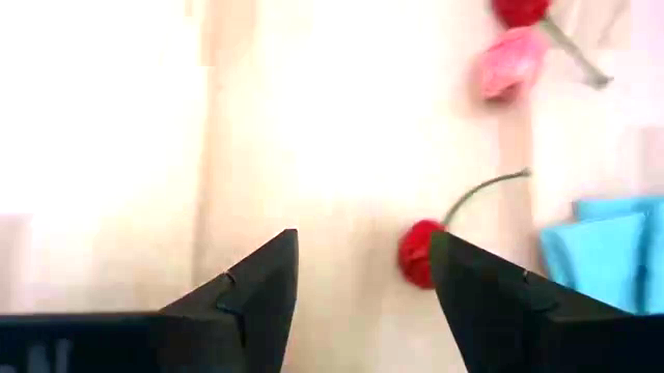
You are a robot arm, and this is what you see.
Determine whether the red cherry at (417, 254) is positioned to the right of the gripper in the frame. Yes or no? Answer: yes
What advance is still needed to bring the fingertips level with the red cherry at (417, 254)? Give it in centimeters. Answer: 1.2
